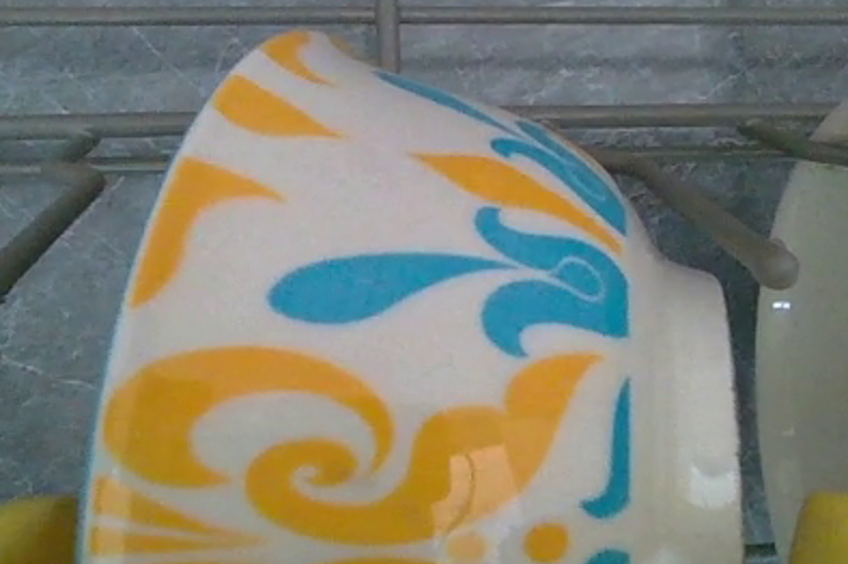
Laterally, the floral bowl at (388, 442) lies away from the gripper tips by 5 millimetres left.
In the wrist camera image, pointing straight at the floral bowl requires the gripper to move up.
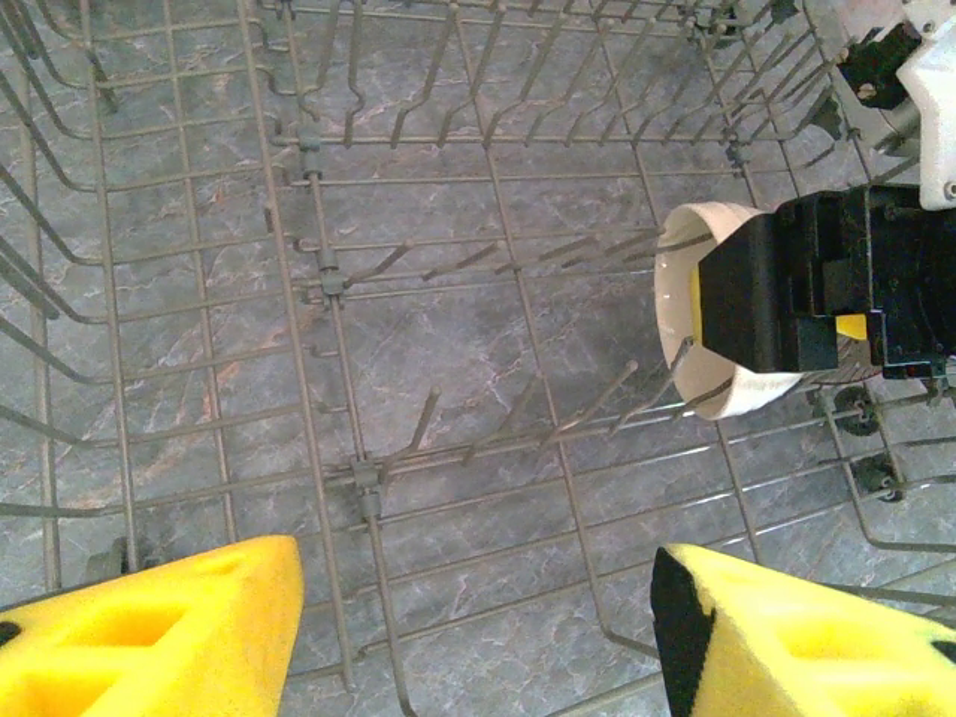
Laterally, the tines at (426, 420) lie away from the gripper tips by 30 millimetres left.
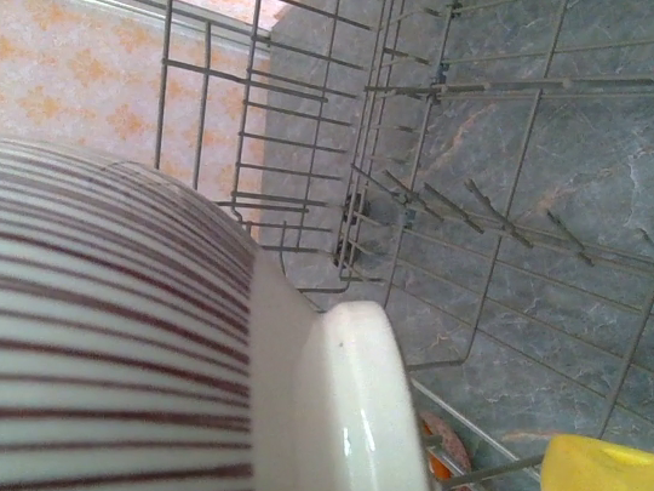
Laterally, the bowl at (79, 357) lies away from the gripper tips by 26 millimetres left.
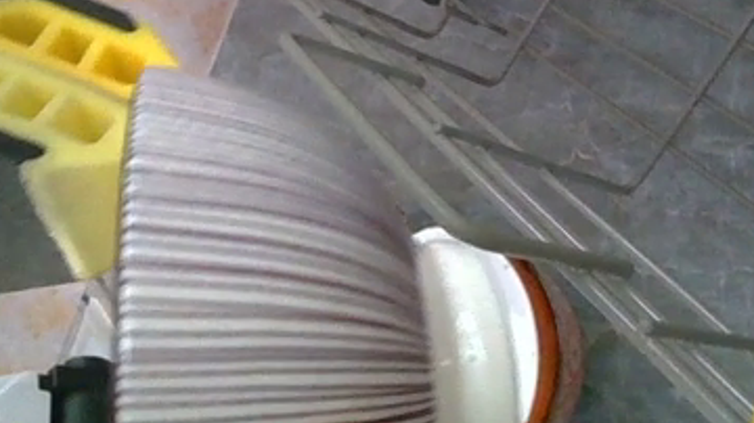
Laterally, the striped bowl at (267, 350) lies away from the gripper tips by 8 millimetres left.
